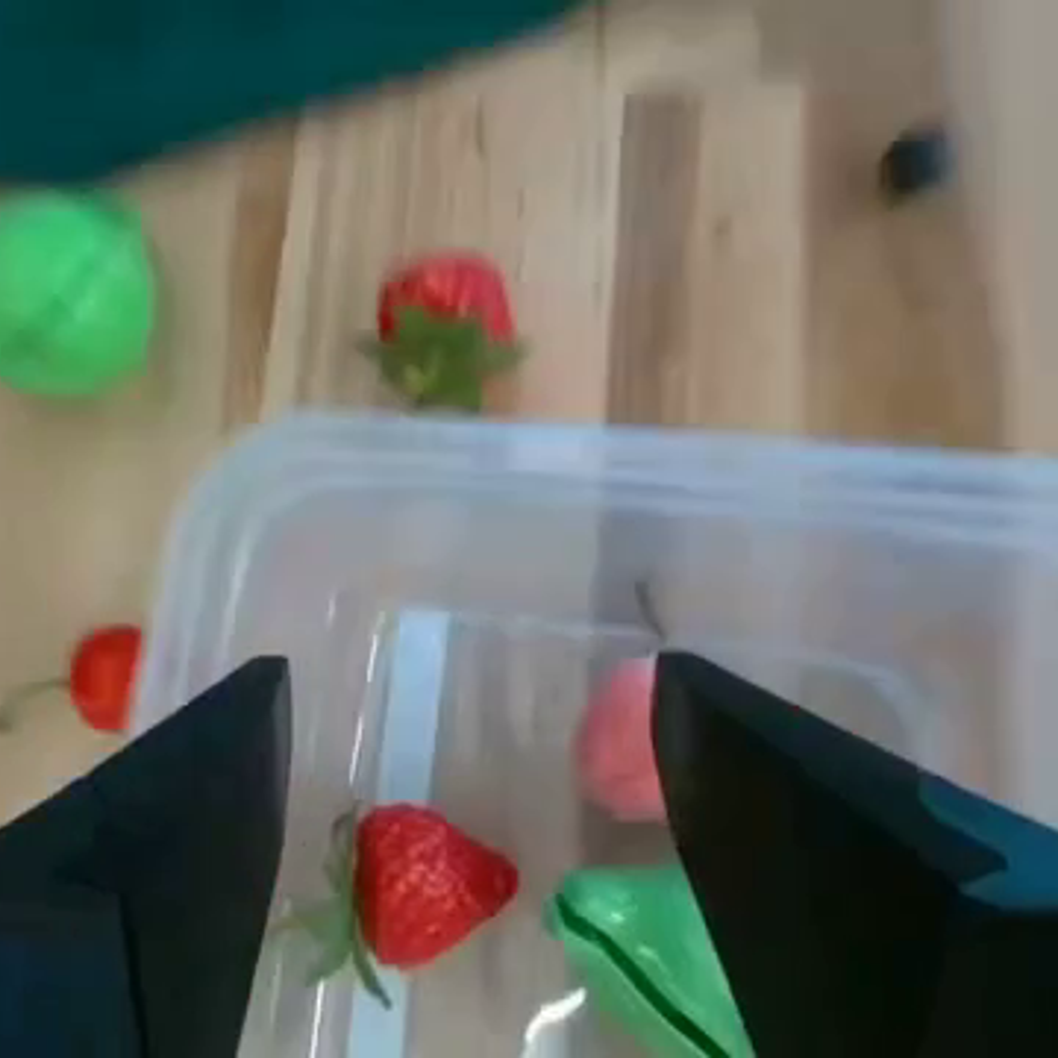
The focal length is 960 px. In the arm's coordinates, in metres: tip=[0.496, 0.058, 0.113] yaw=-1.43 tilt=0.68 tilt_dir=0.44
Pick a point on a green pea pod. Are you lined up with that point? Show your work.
Green pea pod: pixel (627, 927)
Going straight down, the gripper lands at: (555, 749)
Error right in the picture ≈ 0.013 m
Error up in the picture ≈ -0.033 m
Picture right, in the arm's axes = (cos(yaw), sin(yaw)) = (cos(-1.43), sin(-1.43)) = (0.140, -0.990)
Picture up, in the arm's axes = (-sin(yaw), cos(yaw)) = (0.990, 0.140)
Move = error right × picture right + error up × picture up = 0.013 × (0.140, -0.990) + (-0.033) × (0.990, 0.140) = (-0.031, -0.017) m
Goal = tip + move = (0.496, 0.058) + (-0.031, -0.017) = (0.465, 0.041) m
Distance to move = √((-0.031)² + (-0.017)²) = 0.035 m
Lined up (within 0.02 m)? 0.035 ≥ 0.02, so no
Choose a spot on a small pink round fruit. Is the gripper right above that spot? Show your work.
Small pink round fruit: pixel (615, 759)
Going straight down, the gripper lands at: (555, 749)
Error right in the picture ≈ 0.013 m
Error up in the picture ≈ -0.004 m
Picture right, in the arm's axes = (cos(yaw), sin(yaw)) = (cos(-1.43), sin(-1.43)) = (0.140, -0.990)
Picture up, in the arm's axes = (-sin(yaw), cos(yaw)) = (0.990, 0.140)
Move = error right × picture right + error up × picture up = 0.013 × (0.140, -0.990) + (-0.004) × (0.990, 0.140) = (-0.002, -0.013) m
Goal = tip + move = (0.496, 0.058) + (-0.002, -0.013) = (0.494, 0.045) m
Distance to move = √((-0.002)² + (-0.013)²) = 0.013 m
Lined up (within 0.02 m)? 0.013 < 0.02, so yes
